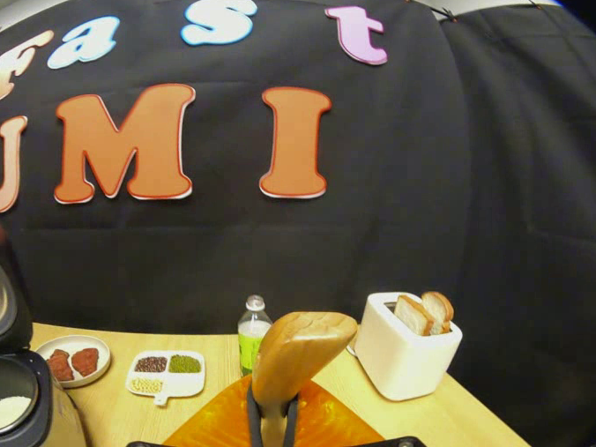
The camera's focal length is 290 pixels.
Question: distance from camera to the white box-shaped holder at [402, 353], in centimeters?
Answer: 38.3cm.

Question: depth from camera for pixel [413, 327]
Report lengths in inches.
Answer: 16.3in.

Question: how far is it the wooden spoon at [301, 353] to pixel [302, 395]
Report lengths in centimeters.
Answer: 4.0cm.

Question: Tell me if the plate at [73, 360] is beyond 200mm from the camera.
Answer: Yep.

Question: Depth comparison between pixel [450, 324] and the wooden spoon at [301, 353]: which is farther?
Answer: Pixel [450, 324].

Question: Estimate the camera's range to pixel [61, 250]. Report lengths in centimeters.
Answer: 54.0cm.

